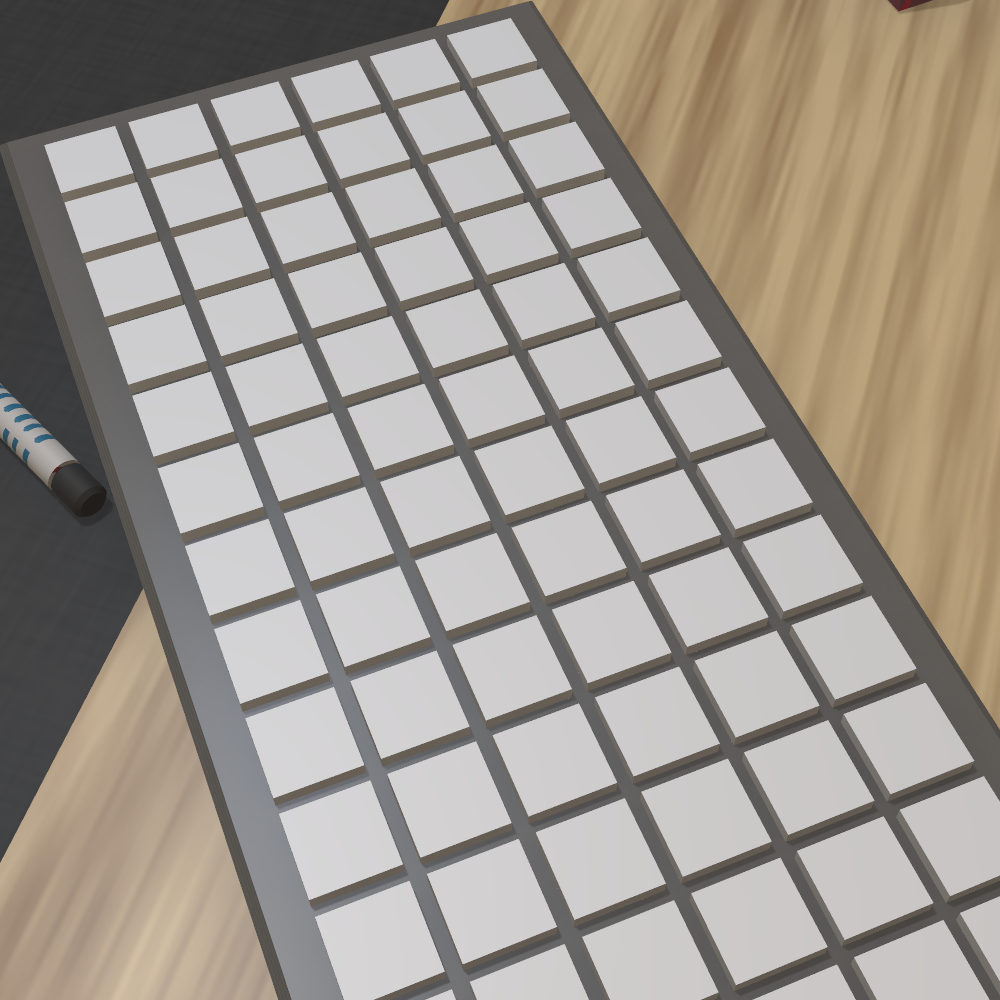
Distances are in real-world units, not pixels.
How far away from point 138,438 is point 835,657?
0.139 meters

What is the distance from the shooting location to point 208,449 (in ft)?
1.043

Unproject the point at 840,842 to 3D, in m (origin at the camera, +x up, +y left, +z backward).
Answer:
(-0.056, -0.055, -0.267)

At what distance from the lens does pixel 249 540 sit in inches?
11.89

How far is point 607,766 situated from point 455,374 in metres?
0.089

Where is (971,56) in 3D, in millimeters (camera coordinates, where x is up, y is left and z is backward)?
(108, -115, -401)

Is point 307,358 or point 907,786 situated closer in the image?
point 907,786

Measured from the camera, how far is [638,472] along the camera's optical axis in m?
0.311

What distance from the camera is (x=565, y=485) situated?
0.308 meters

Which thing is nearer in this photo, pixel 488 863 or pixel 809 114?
pixel 488 863

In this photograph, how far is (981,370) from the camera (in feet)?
1.132

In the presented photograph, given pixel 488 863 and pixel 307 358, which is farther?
pixel 307 358

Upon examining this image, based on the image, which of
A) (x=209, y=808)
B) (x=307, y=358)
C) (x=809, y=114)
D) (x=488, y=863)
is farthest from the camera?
(x=809, y=114)

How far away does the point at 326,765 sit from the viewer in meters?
0.276

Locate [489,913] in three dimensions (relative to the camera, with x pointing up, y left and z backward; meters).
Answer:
(-0.066, 0.002, -0.261)

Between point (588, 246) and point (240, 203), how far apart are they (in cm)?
7.5

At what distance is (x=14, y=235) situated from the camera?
14.67 inches

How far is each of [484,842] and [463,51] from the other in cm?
19.2

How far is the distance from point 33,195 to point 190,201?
3.6 cm

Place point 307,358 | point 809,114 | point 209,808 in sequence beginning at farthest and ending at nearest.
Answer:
point 809,114, point 307,358, point 209,808

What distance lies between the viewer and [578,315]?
0.332 meters

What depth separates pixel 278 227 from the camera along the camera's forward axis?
0.347m
